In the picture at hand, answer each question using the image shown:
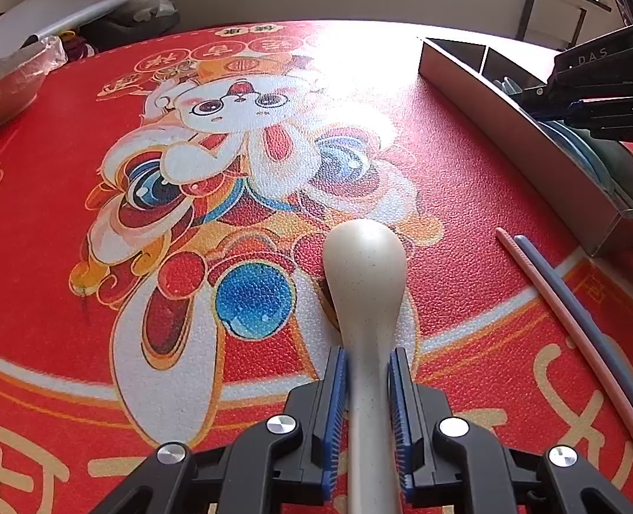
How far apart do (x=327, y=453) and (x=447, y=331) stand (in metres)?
0.086

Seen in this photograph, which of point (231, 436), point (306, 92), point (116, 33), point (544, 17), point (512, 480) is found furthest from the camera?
point (544, 17)

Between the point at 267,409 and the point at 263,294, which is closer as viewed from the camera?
the point at 267,409

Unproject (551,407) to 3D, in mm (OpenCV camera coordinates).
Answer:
(92, 61, 113)

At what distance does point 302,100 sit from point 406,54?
19.4 centimetres

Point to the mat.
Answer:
(45, 286)

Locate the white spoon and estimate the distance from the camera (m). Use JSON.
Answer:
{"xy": [368, 344], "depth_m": 0.122}

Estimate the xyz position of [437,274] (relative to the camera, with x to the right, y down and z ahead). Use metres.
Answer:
(0.055, 0.008, 0.159)

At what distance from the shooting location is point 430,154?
8.88 inches

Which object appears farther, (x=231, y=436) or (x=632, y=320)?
(x=632, y=320)

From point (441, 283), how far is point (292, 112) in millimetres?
177

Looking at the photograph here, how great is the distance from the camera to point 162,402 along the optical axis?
120 millimetres

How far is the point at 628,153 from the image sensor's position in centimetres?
18.5

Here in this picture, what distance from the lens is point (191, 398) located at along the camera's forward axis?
12.1 centimetres

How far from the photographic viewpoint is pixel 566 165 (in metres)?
0.170

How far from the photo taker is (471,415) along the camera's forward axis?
0.377ft

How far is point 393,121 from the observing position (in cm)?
25.5

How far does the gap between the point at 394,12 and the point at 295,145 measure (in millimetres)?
1203

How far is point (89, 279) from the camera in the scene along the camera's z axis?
157mm
